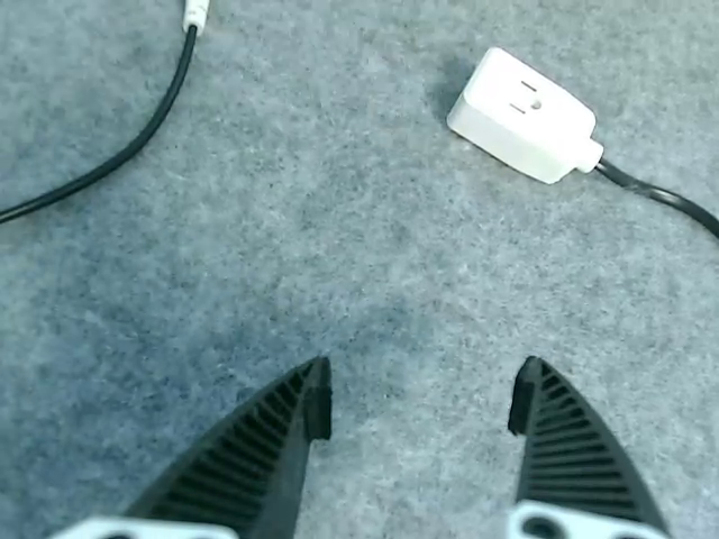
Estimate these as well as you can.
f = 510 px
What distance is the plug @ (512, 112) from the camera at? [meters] 0.182 meters.
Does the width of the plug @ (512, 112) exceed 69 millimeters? No.
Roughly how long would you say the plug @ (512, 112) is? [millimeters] 57 millimeters.
